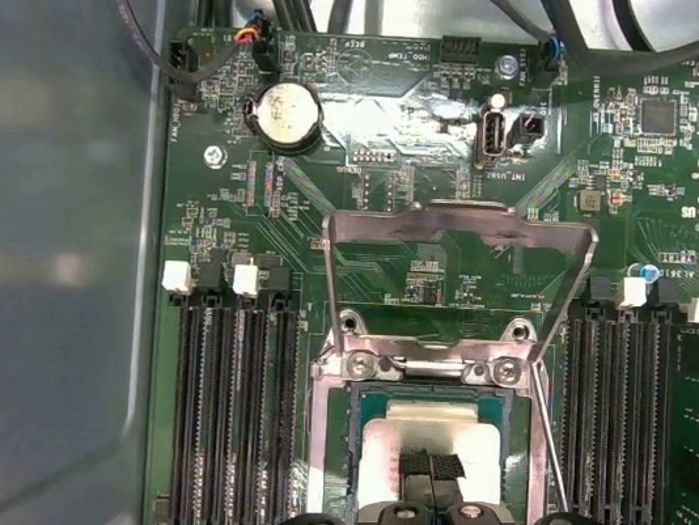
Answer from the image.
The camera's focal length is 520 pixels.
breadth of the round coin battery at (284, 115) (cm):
2.5
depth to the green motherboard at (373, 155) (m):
0.172
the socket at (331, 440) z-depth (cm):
16.6
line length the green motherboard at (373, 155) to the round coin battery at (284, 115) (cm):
3.1
